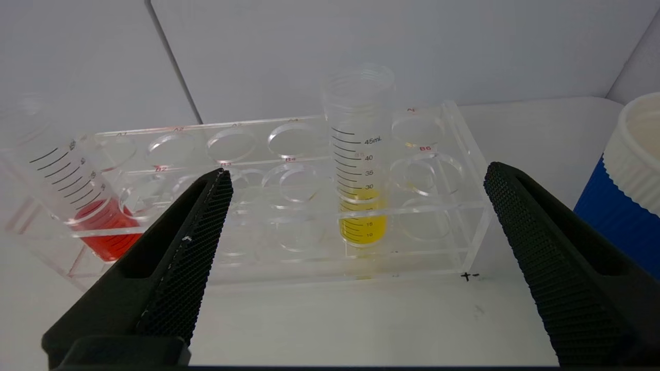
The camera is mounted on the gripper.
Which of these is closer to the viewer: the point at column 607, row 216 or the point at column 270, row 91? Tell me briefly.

Looks like the point at column 607, row 216.

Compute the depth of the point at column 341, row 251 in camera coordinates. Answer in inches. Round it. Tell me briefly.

9 inches from the camera.

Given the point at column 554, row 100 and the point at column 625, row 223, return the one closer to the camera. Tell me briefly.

the point at column 625, row 223

